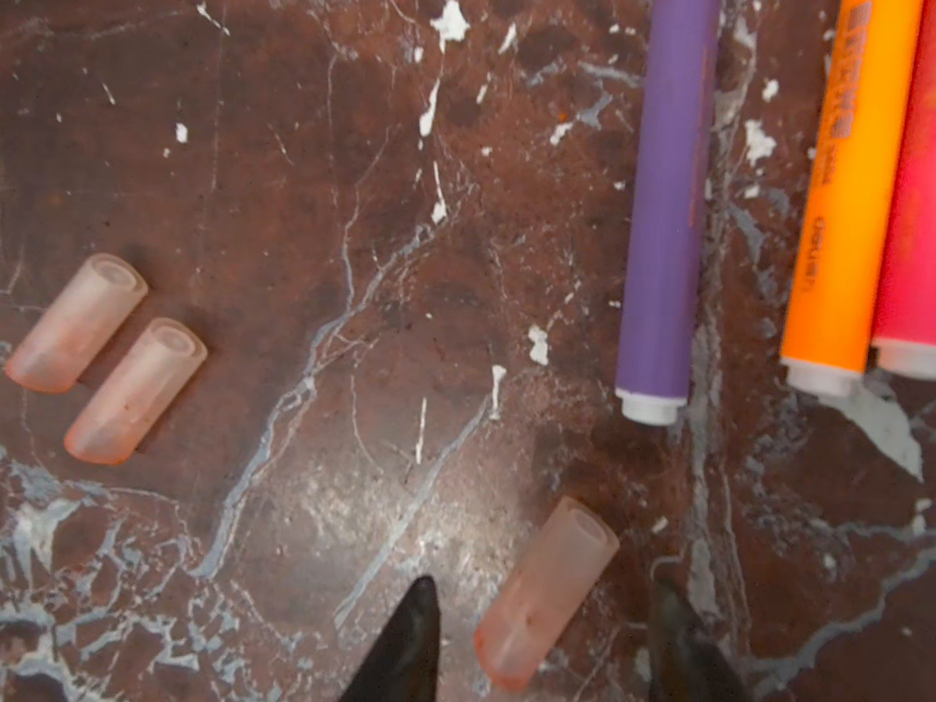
**After turning this image a quarter turn counterclockwise, is the translucent pinkish pen cap @ column 106, row 288 above or below the short translucent pinkish-tan pen cap @ column 564, row 560?
A. above
B. below**
B

**If the image were spun a whole turn in its own plane, would the short translucent pinkish-tan pen cap @ column 564, row 560 lie to the right or left of the translucent pinkish pen cap @ column 106, row 288?
A. right
B. left**
A

